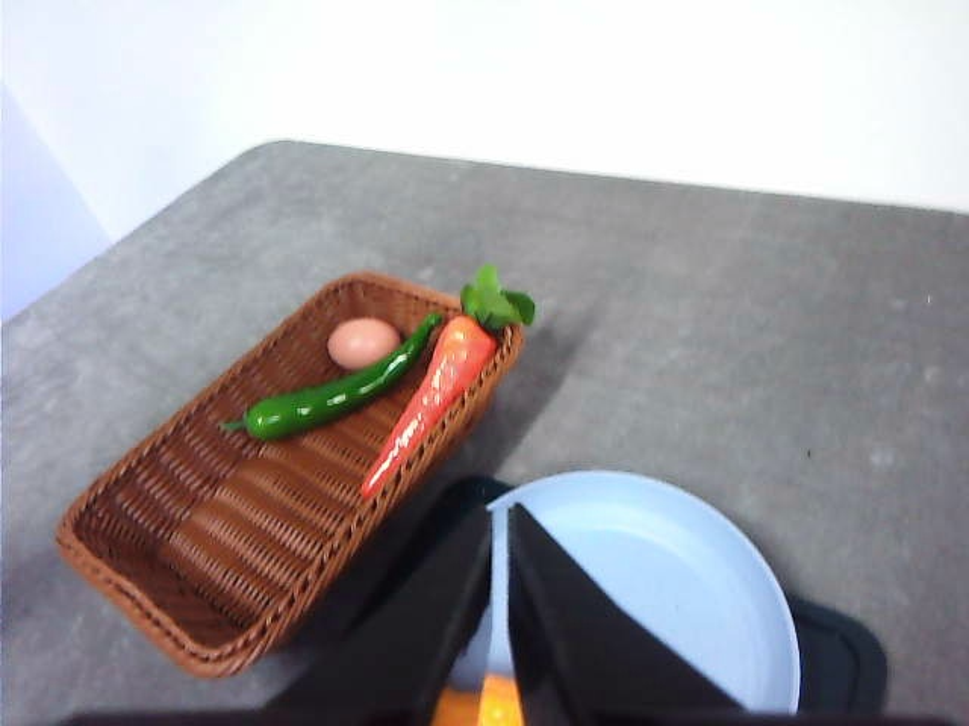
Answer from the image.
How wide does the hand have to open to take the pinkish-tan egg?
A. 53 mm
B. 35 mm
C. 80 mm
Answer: A
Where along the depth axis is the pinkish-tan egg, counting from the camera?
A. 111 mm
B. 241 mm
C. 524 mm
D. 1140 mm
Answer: C
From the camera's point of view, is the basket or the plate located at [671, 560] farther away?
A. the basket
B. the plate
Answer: A
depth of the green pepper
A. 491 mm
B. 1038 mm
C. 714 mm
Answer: A
